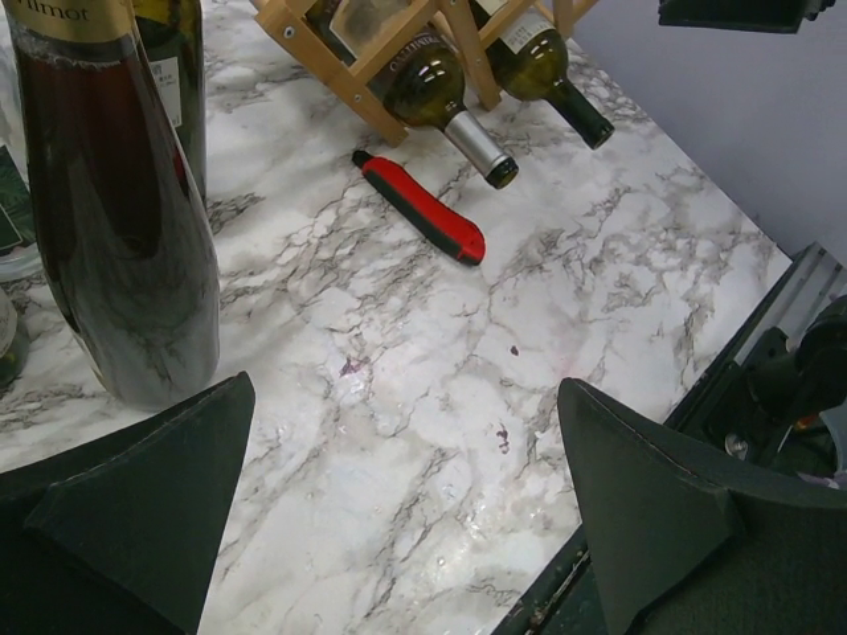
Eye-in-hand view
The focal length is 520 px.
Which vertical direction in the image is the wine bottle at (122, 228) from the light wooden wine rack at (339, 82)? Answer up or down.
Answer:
Down
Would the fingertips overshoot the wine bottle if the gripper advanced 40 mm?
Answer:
No
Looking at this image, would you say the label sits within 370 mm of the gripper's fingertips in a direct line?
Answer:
Yes
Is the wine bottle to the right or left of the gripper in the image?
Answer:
Left
